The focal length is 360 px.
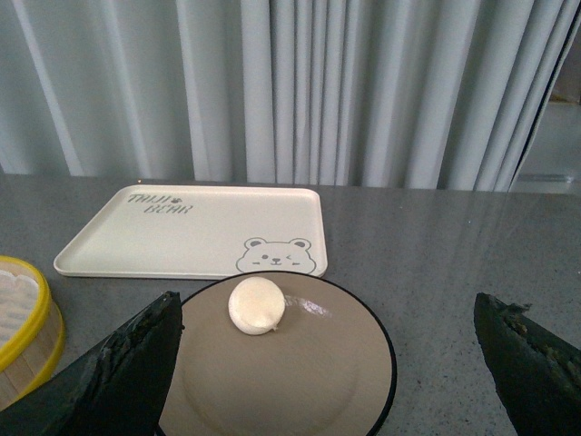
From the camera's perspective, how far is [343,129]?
677 mm

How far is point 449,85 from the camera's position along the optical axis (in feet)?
2.04

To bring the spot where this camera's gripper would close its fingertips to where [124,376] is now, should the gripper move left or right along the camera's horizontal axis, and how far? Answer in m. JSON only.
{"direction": "left", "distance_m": 0.041}

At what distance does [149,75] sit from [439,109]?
0.53 metres

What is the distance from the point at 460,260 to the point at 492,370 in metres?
0.48

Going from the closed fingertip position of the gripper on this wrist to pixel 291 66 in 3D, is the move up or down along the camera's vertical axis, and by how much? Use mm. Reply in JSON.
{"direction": "up", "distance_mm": 289}

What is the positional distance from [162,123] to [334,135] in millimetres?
333

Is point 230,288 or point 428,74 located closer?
point 230,288

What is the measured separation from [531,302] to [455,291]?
0.301 ft

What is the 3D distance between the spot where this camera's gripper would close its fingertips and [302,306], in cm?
30.9

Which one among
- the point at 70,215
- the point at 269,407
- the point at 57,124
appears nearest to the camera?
the point at 269,407

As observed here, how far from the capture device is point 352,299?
1.251 feet

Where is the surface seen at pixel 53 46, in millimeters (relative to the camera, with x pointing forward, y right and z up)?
(620, -412, 305)

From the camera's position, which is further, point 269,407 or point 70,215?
point 70,215

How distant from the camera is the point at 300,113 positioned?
66.0 centimetres

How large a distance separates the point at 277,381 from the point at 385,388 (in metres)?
0.10

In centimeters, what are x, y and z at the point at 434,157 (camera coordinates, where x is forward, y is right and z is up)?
(70.6, 28.1, 12.7)

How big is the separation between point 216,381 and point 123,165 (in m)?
0.59

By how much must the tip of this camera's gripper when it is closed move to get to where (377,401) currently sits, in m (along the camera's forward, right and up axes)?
(0.191, 0.062, -0.122)

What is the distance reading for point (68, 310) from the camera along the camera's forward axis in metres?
0.42

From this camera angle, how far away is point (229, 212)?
0.64m

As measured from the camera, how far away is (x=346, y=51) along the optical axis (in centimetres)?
60.4

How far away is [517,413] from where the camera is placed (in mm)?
83

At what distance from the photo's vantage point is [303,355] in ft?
1.17

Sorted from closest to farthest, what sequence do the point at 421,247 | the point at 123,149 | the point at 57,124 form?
the point at 421,247 < the point at 57,124 < the point at 123,149

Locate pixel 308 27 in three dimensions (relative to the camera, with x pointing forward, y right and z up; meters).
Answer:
(0.579, 0.028, 0.314)

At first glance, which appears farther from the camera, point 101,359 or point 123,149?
point 123,149
